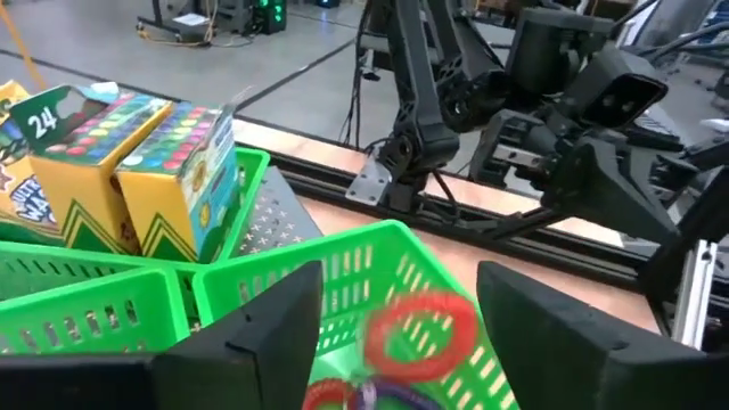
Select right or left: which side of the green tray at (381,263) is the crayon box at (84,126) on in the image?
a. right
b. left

b

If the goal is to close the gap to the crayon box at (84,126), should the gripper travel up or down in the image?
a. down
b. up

b

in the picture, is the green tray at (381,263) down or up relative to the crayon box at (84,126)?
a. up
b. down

b

